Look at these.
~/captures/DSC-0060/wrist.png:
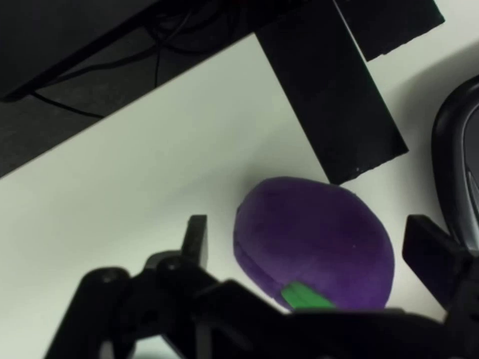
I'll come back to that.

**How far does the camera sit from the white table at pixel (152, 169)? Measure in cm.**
22.7 centimeters

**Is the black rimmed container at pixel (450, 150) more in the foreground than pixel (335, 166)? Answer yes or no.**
yes

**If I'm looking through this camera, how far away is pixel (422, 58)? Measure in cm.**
21.9 centimeters

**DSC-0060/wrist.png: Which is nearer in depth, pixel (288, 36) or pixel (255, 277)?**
pixel (255, 277)

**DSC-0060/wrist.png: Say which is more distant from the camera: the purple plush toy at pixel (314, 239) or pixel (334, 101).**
pixel (334, 101)

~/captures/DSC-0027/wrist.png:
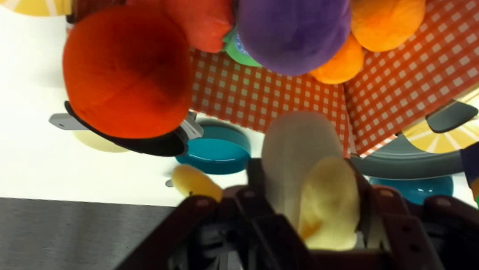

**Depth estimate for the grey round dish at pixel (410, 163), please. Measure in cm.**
49.2 centimeters

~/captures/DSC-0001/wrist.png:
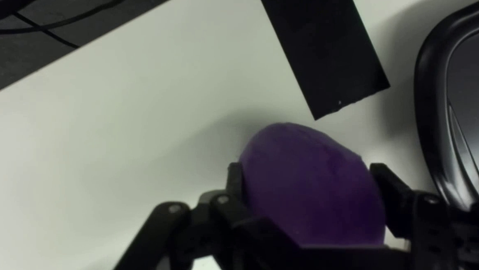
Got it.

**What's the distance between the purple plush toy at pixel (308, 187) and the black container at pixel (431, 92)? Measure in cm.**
8.7 centimeters

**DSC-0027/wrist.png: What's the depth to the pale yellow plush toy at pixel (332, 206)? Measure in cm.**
13.0 centimeters

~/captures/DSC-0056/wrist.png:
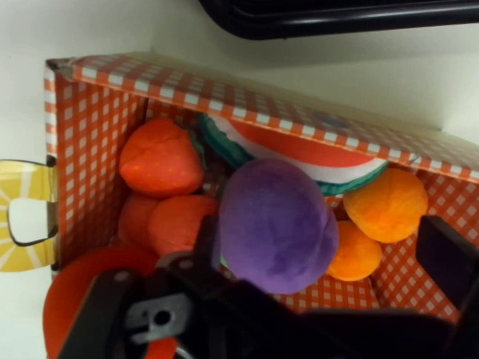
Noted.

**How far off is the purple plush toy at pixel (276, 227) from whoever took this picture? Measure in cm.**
19.3 centimeters

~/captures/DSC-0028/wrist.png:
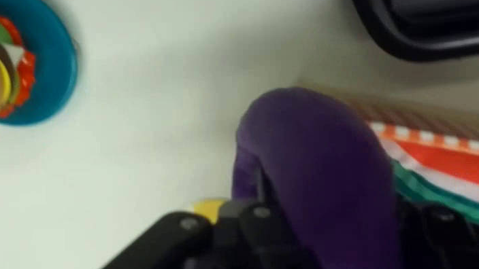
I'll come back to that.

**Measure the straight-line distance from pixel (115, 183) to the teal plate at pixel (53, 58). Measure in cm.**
10.4 centimeters

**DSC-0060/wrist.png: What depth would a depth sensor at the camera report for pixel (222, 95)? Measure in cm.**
22.3 centimeters

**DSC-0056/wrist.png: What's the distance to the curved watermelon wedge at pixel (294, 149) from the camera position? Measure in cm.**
22.6 centimeters

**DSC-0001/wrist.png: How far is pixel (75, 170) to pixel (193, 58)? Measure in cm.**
10.6 centimeters

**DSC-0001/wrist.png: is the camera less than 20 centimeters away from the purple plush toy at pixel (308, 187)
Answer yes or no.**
yes

